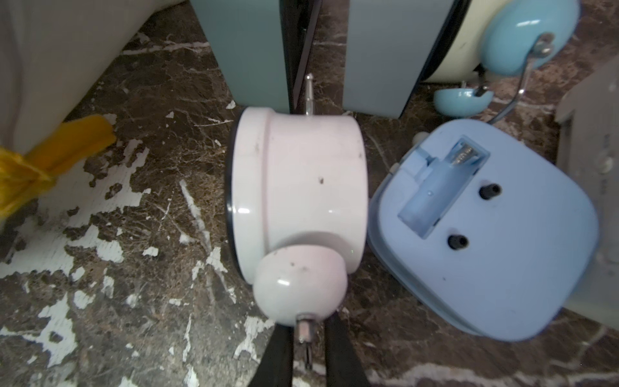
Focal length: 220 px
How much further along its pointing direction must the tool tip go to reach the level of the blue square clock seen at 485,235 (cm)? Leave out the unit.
2.3
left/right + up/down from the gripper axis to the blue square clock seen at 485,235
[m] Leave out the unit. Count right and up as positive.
+0.085, +0.025
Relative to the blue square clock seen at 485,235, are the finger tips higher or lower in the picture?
lower
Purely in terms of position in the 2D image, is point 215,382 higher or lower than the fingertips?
lower
